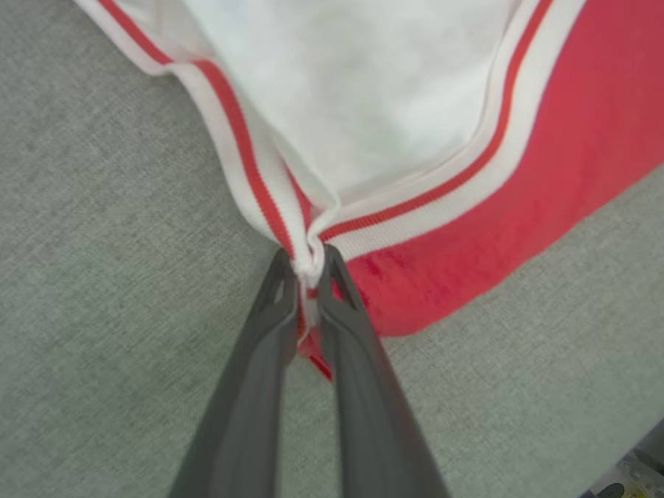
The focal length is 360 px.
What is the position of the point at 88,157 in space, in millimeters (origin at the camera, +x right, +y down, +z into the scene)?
(-71, -27, 96)

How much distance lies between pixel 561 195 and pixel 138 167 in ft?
0.443

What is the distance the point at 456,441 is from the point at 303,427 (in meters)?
0.059

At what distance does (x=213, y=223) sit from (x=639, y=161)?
0.146 m

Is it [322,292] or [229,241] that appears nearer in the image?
[322,292]

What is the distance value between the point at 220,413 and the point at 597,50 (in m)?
0.151

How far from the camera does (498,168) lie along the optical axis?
0.105 meters

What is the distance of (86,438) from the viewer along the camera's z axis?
10.9 centimetres

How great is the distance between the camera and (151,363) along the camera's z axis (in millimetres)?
109

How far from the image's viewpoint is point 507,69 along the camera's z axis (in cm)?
10.7

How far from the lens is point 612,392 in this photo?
15.3 centimetres

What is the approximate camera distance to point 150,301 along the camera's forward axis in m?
0.105

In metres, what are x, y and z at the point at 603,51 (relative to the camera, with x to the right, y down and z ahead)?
(0.088, -0.064, 0.118)

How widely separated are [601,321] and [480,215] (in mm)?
70

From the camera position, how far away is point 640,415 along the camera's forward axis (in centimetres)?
16.2

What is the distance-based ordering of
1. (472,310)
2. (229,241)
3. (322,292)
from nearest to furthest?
(322,292) → (229,241) → (472,310)

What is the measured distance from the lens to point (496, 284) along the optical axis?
0.127 metres

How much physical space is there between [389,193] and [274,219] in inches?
1.34

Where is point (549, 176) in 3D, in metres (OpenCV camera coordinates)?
(0.071, -0.024, 0.122)

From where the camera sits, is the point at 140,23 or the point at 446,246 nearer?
the point at 140,23

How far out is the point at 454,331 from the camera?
12.8 centimetres

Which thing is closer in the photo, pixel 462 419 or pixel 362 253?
pixel 362 253

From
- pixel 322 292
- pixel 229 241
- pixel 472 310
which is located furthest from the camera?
pixel 472 310
